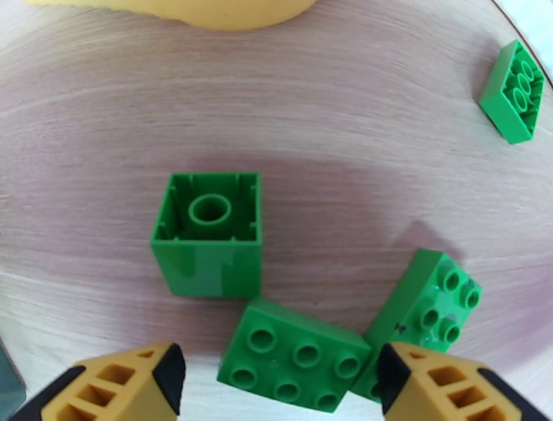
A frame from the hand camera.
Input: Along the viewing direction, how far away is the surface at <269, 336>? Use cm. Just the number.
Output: 8.7
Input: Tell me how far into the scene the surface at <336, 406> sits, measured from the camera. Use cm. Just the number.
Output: 8.8
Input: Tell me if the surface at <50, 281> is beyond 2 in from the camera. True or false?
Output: True
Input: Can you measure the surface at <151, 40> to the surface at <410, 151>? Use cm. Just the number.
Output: 12.5
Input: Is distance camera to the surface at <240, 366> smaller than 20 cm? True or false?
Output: True
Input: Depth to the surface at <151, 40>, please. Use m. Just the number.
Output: 0.102
